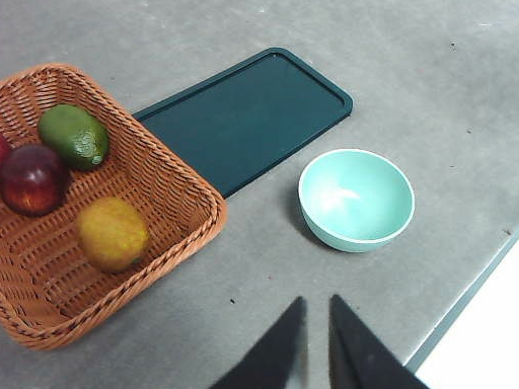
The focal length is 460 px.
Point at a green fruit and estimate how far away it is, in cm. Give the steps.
Position in the image: (75, 136)
Opposite edges: (48, 109), (102, 161)
Apparent span = sqrt((102 - 48)**2 + (161 - 109)**2) = 75 px
Actual span ~ 7.5 cm
Depth = focal length * actual span / apparent span = 460 * 7.5 / 75 = 46.0 cm
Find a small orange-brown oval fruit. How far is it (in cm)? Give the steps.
Position in the image: (113, 233)
Opposite edges: (95, 200), (129, 265)
Apparent span = sqrt((129 - 95)**2 + (265 - 200)**2) = 73 px
Actual span ~ 6.7 cm
Depth = focal length * actual span / apparent span = 460 * 6.7 / 73 = 42.2 cm
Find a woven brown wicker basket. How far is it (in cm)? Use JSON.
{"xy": [180, 183], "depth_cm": 44.4}
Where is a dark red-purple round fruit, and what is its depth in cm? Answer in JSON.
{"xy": [33, 179], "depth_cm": 41.7}
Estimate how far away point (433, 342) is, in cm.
44.2
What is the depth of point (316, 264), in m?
0.472
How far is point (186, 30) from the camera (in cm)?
67.7
